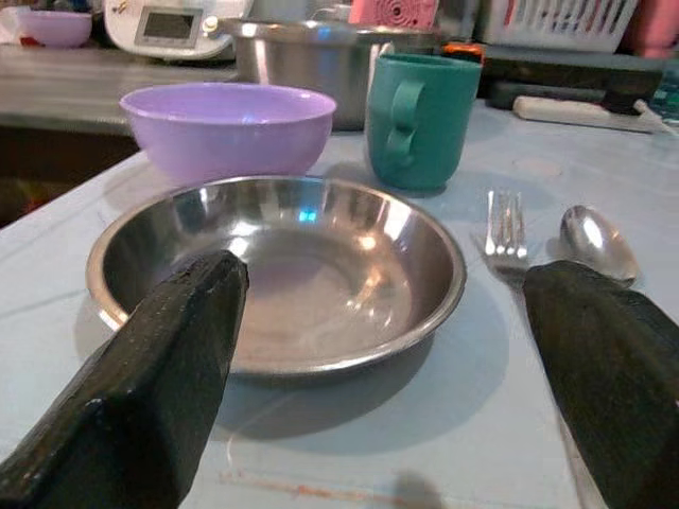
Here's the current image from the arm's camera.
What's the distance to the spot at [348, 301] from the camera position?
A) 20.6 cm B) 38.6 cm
A)
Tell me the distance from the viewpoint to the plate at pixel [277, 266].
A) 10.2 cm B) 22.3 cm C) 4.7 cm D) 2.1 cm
B)
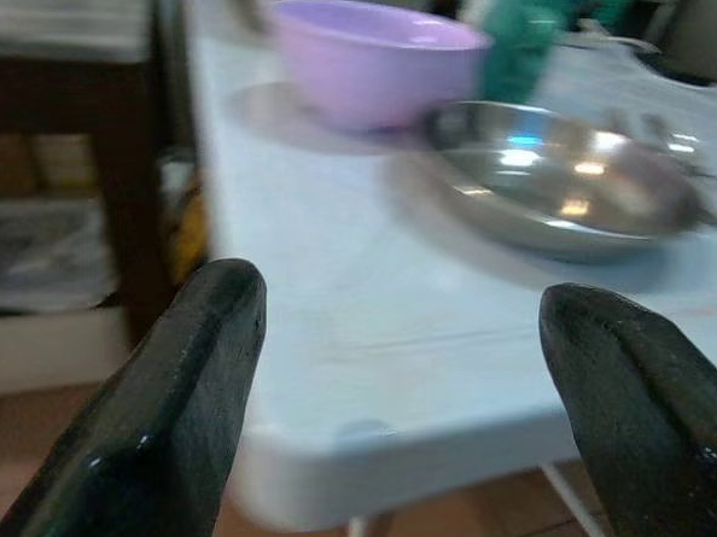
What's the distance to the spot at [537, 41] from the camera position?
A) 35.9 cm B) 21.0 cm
A)
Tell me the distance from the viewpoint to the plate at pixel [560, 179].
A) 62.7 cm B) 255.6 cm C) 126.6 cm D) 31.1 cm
D)
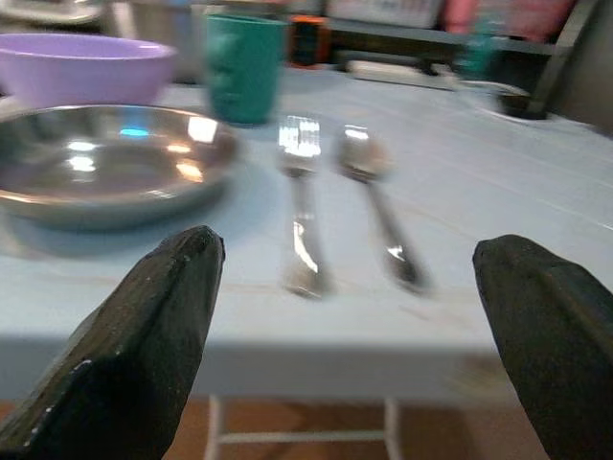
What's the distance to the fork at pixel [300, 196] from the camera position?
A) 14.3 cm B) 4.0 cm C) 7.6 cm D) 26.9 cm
D)
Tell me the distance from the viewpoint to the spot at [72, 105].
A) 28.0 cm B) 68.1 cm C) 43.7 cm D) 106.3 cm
A)
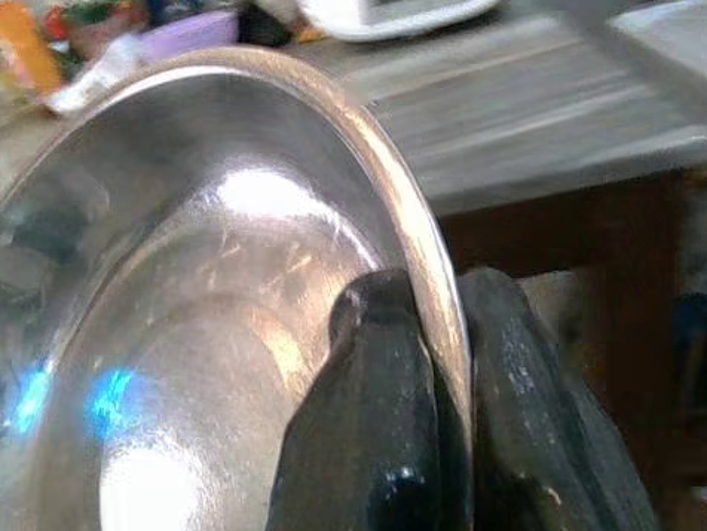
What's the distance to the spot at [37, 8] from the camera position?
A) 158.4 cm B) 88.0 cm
B)
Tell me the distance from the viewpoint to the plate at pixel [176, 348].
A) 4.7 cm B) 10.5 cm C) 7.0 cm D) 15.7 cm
D)
